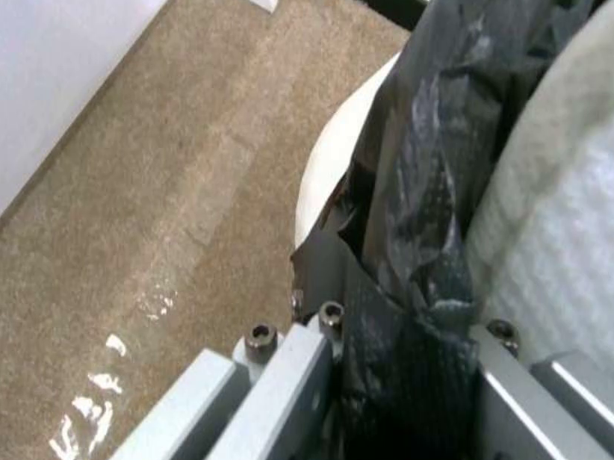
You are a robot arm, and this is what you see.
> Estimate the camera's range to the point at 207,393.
0.078 metres.
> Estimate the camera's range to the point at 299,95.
0.531 metres.
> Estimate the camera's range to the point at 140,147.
0.466 metres.
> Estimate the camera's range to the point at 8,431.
0.352 metres.
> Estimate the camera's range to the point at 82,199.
0.435 metres.
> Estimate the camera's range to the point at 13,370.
0.369 metres.
